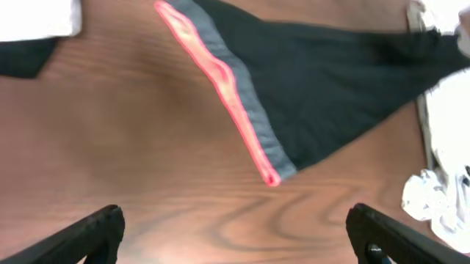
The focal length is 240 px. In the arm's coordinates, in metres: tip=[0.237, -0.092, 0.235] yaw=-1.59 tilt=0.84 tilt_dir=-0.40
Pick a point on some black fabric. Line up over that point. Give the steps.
Black fabric: at (25, 54)
Going straight down, the gripper lands at: (164, 210)
Offset right in the image ≈ -0.183 m
Offset up in the image ≈ 0.180 m
Image right, in the arm's axes = (cos(yaw), sin(yaw)) = (cos(-1.59), sin(-1.59)) = (-0.019, -1.000)
Image up, in the arm's axes = (-sin(yaw), cos(yaw)) = (1.000, -0.019)
Move = offset right · image right + offset up · image up = -0.183 · (-0.019, -1.000) + 0.180 · (1.000, -0.019) = (0.183, 0.180) m
New position = tip + move = (0.237, -0.092) + (0.183, 0.180) = (0.420, 0.088) m
Length of the move = √(0.183² + 0.180²) = 0.257 m
Lined up before moving (within 0.02 m)? 0.257 ≥ 0.02, so no
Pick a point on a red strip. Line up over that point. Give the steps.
Red strip: at (214, 67)
Going straight down, the gripper lands at: (164, 210)
Offset right in the image ≈ 0.056 m
Offset up in the image ≈ 0.220 m
Image right, in the arm's axes = (cos(yaw), sin(yaw)) = (cos(-1.59), sin(-1.59)) = (-0.019, -1.000)
Image up, in the arm's axes = (-sin(yaw), cos(yaw)) = (1.000, -0.019)
Move = offset right · image right + offset up · image up = 0.056 · (-0.019, -1.000) + 0.220 · (1.000, -0.019) = (0.219, -0.060) m
New position = tip + move = (0.237, -0.092) + (0.219, -0.060) = (0.456, -0.152) m
Length of the move = √(0.219² + (-0.060)²) = 0.227 m
Lined up before moving (within 0.02 m)? 0.227 ≥ 0.02, so no
